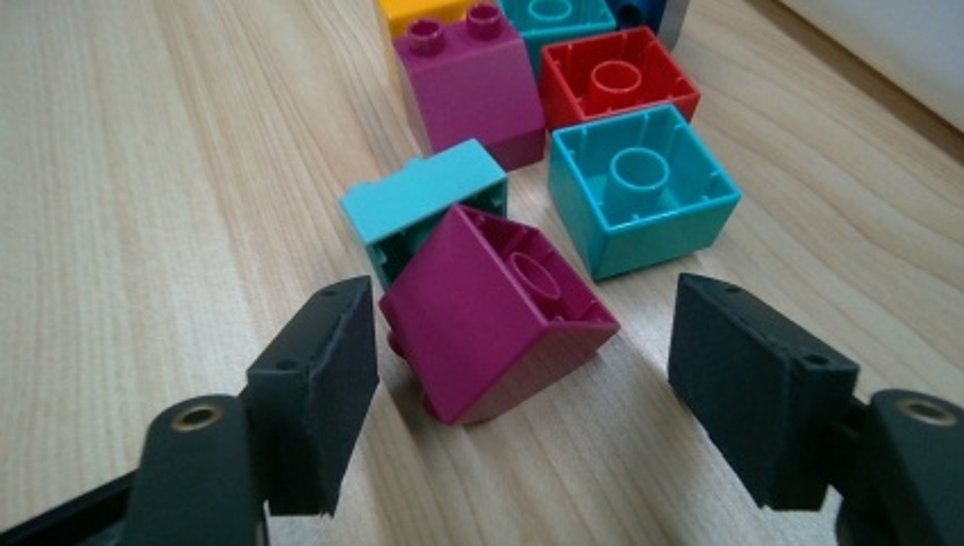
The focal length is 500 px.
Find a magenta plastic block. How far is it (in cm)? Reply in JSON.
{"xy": [501, 321], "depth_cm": 8.7}
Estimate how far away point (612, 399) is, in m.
0.106
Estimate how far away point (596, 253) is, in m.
0.112
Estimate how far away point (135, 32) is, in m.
0.188
